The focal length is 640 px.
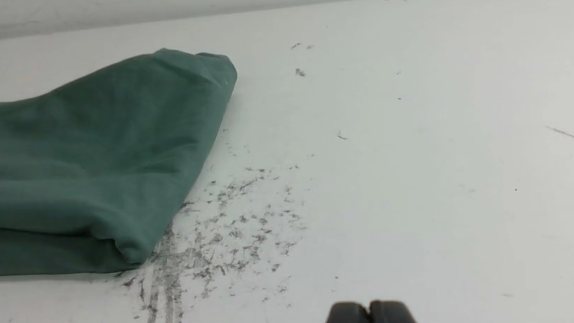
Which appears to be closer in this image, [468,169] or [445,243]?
[445,243]

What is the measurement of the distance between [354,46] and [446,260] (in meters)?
0.33

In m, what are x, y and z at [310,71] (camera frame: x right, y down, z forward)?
(0.022, -0.082, 0.585)

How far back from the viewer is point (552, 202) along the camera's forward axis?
1.189 ft

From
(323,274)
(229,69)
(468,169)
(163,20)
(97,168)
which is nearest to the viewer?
(323,274)

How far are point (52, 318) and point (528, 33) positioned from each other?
46.9 cm

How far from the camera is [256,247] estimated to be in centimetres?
37.8

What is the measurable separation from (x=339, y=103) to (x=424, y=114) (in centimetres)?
7.4

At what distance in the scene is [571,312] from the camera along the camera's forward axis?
0.30 m

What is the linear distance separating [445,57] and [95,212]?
0.34 metres

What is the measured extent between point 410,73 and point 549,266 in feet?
0.87

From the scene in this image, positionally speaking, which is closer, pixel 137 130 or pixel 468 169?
pixel 468 169

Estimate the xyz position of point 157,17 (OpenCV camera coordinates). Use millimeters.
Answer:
(-155, -174, 795)

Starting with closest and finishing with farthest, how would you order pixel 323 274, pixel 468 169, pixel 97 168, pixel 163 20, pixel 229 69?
pixel 323 274 < pixel 468 169 < pixel 97 168 < pixel 229 69 < pixel 163 20

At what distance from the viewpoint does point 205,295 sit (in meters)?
0.35

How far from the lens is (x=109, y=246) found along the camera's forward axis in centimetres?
38.3

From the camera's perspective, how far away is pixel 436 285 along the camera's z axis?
0.33 m

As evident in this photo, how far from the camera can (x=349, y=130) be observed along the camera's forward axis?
18.98 inches

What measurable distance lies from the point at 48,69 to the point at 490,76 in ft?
1.47

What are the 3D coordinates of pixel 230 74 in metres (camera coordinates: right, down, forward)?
(-0.047, -0.074, 0.549)

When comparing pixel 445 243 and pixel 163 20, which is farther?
pixel 163 20

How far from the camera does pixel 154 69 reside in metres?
0.53

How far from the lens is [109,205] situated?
398mm
